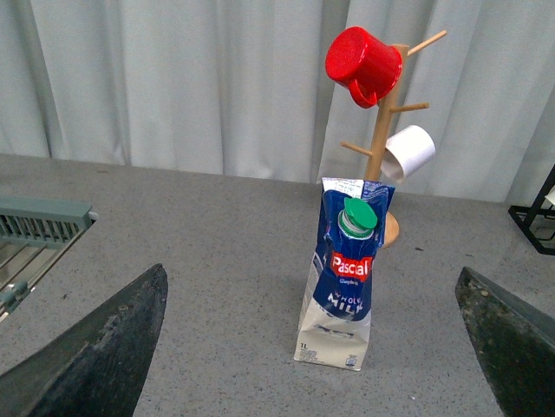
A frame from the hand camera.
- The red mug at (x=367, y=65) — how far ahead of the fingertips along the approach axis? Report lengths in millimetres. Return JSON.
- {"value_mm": 351}
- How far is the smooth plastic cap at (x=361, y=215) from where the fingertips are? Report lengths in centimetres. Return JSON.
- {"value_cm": 19.2}
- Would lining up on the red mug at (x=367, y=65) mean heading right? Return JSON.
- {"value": true}
